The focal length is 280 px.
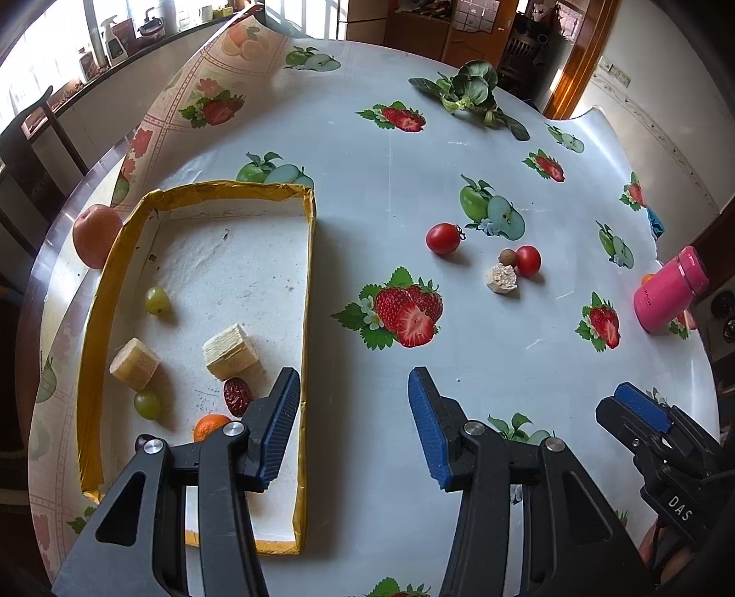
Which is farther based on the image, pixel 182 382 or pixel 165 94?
pixel 165 94

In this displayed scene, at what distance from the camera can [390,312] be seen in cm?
23.9

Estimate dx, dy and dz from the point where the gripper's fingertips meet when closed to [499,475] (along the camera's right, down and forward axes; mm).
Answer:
(37, 9, -76)

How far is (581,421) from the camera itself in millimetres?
190

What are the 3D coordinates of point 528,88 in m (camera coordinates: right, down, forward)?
(1.723, -2.101, 1.783)

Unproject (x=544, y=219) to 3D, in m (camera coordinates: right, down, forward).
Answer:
(0.251, -0.109, 0.301)

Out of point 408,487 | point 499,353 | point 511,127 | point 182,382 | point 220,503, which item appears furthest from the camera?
point 511,127

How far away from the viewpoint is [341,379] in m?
0.211

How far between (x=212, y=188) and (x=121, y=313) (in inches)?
5.92

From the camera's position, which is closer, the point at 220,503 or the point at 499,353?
the point at 220,503

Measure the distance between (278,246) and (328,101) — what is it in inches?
9.10

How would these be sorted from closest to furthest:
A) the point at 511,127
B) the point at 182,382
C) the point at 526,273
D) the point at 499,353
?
the point at 182,382, the point at 499,353, the point at 526,273, the point at 511,127

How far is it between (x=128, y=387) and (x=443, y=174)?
0.397m

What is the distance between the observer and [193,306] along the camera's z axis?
0.735ft

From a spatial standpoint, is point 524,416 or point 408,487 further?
point 524,416

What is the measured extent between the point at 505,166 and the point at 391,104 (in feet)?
0.599

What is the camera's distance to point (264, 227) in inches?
10.33

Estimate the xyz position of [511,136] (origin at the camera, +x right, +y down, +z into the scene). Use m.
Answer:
(0.260, -0.270, 0.353)

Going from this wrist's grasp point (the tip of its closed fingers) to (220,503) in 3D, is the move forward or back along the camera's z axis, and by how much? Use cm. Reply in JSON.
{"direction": "back", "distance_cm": 8.3}

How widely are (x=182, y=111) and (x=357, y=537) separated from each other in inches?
20.24

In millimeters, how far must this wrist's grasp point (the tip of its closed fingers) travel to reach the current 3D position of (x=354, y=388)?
84

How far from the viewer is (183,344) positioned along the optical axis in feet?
0.686

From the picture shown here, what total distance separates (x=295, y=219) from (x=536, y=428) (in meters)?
0.299

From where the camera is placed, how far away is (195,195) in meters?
0.239

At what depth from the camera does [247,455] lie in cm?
7.0

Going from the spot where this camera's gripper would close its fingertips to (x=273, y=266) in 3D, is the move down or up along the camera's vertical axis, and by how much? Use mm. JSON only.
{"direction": "up", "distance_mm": 67}

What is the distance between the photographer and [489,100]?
33.0 centimetres
